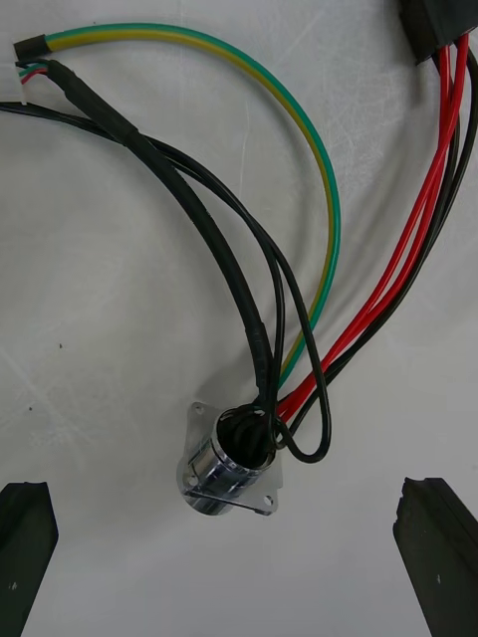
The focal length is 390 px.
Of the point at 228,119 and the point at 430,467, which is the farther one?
the point at 430,467

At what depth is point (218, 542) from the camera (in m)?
0.166

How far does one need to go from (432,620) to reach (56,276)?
14.0 centimetres

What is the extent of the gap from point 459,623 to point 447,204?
0.112 m

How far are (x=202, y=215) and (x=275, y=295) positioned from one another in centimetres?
3.7

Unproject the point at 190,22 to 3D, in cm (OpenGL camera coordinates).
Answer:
(-1.3, 8.4, -11.0)

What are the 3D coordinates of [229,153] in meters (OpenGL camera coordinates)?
(-0.002, 0.051, -0.120)

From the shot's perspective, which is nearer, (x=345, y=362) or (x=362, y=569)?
(x=345, y=362)

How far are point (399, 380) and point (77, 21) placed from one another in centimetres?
15.6

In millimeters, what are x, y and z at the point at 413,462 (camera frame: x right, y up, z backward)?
(72, -59, -158)

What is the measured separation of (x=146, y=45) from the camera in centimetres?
11.1

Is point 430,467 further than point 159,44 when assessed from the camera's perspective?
Yes

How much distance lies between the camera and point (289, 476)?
0.515ft

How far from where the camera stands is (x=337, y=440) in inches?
6.03

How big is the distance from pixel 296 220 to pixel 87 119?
0.071m

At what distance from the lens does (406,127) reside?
120mm

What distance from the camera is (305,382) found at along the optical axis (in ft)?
0.459

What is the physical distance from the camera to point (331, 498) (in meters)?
0.161

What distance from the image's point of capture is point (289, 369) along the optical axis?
0.138 metres

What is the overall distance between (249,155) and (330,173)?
26 mm

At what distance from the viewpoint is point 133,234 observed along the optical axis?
0.415 ft
